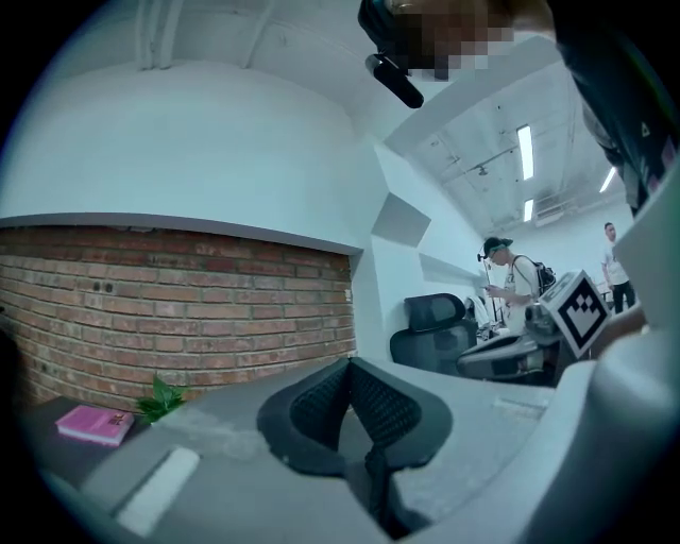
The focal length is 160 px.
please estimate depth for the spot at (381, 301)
67 cm

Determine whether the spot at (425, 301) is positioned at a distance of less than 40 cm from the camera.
No

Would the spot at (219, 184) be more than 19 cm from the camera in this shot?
Yes

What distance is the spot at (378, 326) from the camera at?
65 cm

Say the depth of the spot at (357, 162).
82 cm

